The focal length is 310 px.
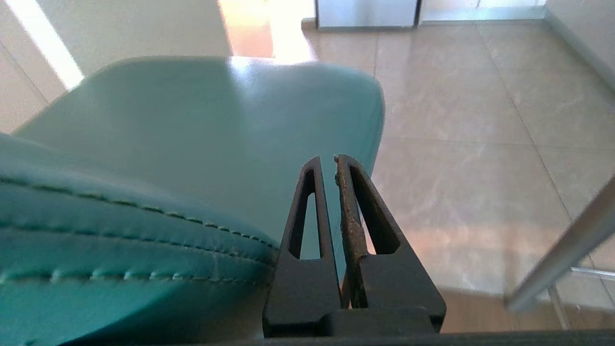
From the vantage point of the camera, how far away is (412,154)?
1182 millimetres

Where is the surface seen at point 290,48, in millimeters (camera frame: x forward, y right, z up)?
(1977, -128, 803)

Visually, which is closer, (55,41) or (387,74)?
(55,41)

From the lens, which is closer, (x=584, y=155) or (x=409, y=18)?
(x=584, y=155)

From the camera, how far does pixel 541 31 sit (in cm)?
181.4

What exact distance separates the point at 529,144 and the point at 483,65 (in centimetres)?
65.1

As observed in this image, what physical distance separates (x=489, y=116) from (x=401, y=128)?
0.377 m

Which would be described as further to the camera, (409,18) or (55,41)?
(409,18)

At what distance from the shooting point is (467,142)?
3.928 feet

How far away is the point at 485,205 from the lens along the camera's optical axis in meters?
0.979

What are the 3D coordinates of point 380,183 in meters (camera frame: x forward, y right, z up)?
(1.088, 0.244, -0.036)

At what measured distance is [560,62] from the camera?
1557 millimetres

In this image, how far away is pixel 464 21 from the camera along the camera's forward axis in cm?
200.2

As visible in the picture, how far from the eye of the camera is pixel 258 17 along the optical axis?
8.137 feet

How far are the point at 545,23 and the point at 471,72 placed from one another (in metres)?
0.788

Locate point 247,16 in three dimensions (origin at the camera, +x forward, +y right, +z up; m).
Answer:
(2.506, -0.521, 1.280)

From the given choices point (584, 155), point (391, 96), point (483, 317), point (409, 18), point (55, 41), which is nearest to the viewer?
point (55, 41)

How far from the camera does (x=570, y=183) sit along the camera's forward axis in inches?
39.68

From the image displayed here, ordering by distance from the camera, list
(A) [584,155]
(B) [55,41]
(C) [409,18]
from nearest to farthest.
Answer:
(B) [55,41], (A) [584,155], (C) [409,18]

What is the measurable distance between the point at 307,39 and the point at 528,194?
160.3 centimetres

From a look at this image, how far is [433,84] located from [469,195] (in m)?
0.722

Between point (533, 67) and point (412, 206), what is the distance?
1.167 metres

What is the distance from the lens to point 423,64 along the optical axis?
5.508 feet
